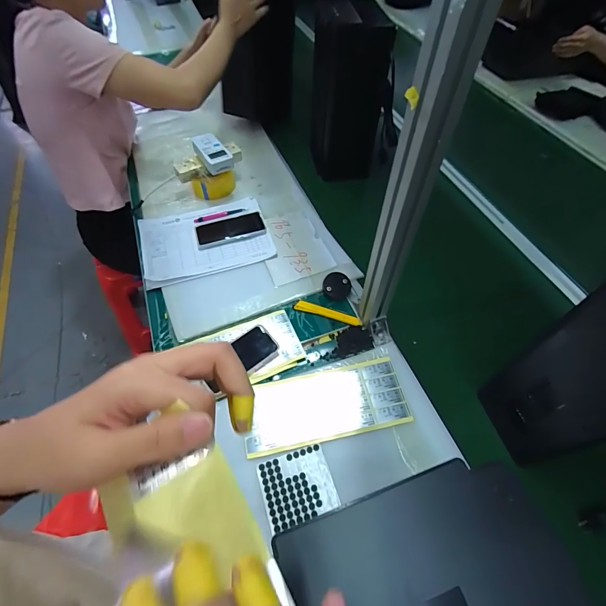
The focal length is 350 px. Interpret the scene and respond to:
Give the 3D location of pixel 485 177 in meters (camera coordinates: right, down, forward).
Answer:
(0.594, -0.409, 1.144)

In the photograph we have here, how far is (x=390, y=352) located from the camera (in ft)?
2.169

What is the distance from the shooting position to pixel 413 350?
2.249ft

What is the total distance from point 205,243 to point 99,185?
394 mm

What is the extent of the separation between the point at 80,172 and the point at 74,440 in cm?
98.2

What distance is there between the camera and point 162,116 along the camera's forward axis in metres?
1.169

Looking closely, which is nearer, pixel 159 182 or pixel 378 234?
pixel 378 234

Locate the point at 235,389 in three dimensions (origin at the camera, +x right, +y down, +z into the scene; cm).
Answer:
(-3.8, 4.9, 19.7)

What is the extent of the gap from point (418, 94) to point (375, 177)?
66.3cm

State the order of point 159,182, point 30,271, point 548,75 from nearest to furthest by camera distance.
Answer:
point 159,182, point 548,75, point 30,271

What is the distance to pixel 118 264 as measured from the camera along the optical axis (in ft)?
3.770

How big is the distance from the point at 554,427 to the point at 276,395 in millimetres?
407

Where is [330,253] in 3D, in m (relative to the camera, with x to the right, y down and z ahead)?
(0.063, -0.113, 0.797)

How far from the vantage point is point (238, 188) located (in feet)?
3.128

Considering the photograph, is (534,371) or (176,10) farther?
(176,10)

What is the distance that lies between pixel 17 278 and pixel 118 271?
1095 millimetres

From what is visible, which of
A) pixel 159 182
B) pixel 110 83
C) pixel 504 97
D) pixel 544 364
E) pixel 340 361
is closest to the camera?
pixel 544 364

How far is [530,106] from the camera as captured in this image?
1.168 meters

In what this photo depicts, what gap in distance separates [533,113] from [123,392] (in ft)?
4.679

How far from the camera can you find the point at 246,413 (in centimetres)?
19.6

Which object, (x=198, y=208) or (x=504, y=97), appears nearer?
(x=198, y=208)

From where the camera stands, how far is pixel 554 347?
0.453 m

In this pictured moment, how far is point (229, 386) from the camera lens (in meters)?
0.197
